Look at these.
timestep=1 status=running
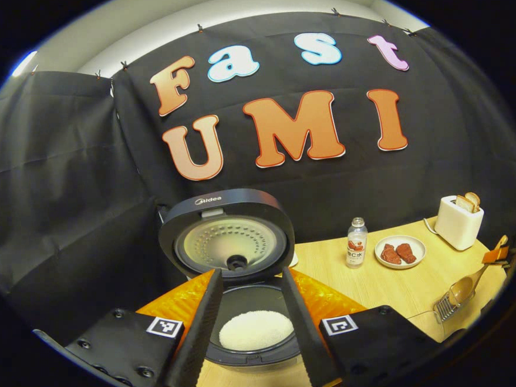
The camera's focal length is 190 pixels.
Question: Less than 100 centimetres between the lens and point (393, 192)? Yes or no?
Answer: Yes

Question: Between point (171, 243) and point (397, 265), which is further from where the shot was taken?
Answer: point (397, 265)

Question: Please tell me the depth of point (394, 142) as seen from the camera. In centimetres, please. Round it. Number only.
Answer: 56

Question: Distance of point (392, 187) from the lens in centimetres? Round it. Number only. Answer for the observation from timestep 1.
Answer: 63

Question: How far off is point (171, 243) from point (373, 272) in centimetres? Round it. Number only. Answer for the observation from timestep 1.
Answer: 59

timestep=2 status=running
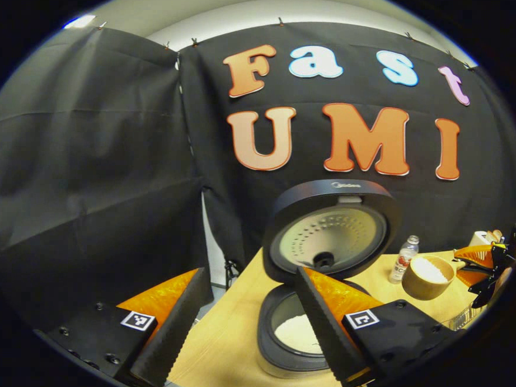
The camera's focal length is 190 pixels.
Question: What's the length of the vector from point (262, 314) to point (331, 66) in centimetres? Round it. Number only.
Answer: 95

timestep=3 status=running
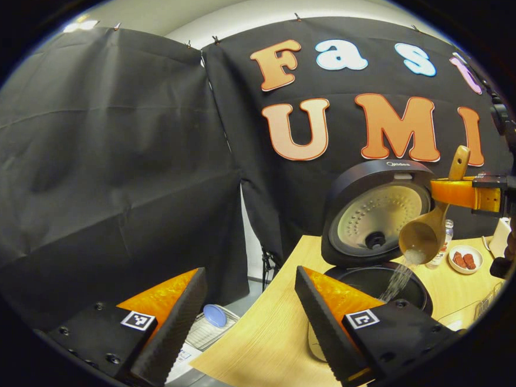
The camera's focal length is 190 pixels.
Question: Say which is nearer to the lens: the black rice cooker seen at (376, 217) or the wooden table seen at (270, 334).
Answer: black rice cooker

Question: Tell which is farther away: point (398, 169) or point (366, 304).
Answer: point (398, 169)

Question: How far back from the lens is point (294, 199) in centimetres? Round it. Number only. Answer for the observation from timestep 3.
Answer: 93

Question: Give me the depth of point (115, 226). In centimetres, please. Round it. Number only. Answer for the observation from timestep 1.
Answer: 64

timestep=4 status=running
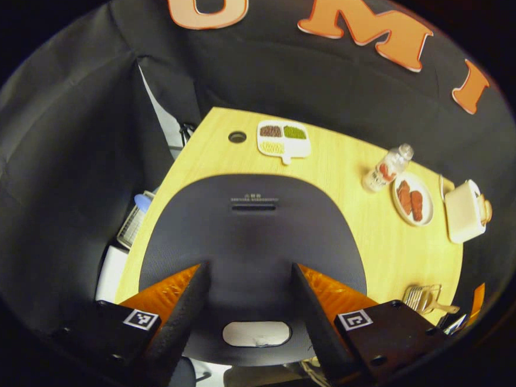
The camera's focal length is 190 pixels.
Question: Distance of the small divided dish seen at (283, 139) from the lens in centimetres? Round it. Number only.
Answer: 55

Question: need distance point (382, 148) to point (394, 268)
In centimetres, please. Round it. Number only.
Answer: 47

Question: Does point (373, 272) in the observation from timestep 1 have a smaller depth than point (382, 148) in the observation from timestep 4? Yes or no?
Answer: Yes

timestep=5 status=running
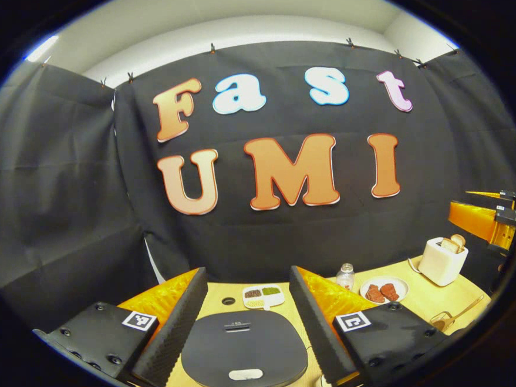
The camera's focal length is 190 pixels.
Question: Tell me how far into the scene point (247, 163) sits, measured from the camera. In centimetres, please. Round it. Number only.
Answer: 73

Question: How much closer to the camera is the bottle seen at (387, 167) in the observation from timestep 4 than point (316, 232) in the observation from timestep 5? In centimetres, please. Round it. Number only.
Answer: 35

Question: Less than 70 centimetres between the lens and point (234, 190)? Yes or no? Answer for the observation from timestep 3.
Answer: No

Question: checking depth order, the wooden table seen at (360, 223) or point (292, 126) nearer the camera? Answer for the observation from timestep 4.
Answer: wooden table seen at (360, 223)

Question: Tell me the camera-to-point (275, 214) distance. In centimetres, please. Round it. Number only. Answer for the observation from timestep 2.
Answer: 24

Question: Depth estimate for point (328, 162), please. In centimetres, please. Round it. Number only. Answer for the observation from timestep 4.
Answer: 52

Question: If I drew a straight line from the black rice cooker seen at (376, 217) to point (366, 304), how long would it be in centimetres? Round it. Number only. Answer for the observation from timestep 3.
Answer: 25

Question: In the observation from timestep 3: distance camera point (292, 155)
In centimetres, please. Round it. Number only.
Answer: 85

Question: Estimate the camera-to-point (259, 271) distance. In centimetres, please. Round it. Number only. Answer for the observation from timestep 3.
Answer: 126

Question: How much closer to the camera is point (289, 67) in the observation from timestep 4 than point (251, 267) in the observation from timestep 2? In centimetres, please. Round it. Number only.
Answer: 24

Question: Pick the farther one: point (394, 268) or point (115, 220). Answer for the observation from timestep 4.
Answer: point (115, 220)

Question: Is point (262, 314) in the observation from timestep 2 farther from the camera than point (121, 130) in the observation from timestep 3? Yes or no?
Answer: No

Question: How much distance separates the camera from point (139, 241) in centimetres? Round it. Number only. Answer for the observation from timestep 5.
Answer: 84

